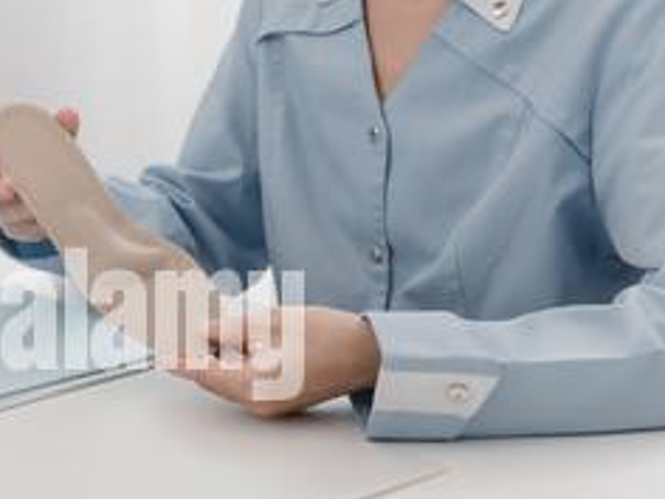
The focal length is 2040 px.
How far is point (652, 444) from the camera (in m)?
1.000
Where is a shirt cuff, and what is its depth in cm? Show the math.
Position in the image: (426, 379)
Opposite edges: (395, 438), (457, 319)
Apparent size = sqrt((457 - 395)^2 + (438 - 319)^2) = 134 px
Physical size: about 6.6 cm
Distance = focal length * physical size / apparent size = 2040 * 6.6 / 134 = 100.5 cm
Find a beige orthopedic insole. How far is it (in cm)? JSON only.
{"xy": [102, 238], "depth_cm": 116.4}
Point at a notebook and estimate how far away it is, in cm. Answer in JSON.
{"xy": [88, 497], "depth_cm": 95.4}
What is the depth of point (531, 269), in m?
1.171
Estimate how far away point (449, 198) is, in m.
1.197
